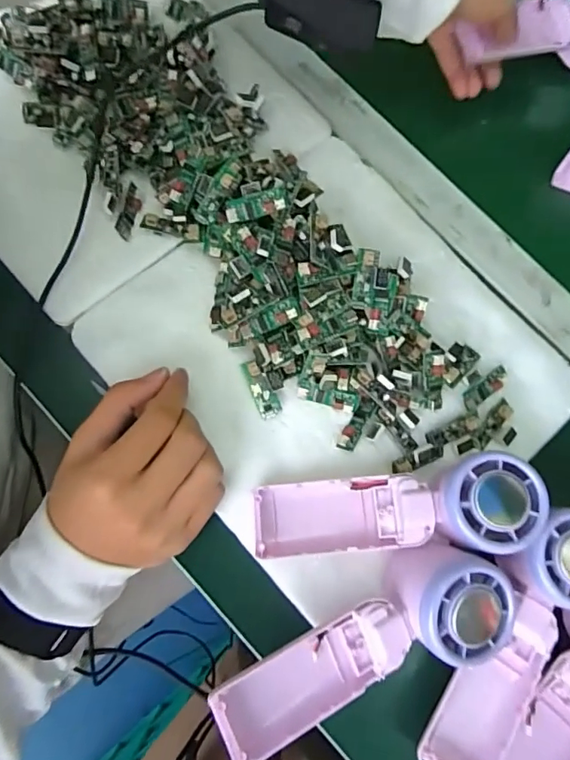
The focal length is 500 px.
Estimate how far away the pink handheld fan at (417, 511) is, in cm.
29.5
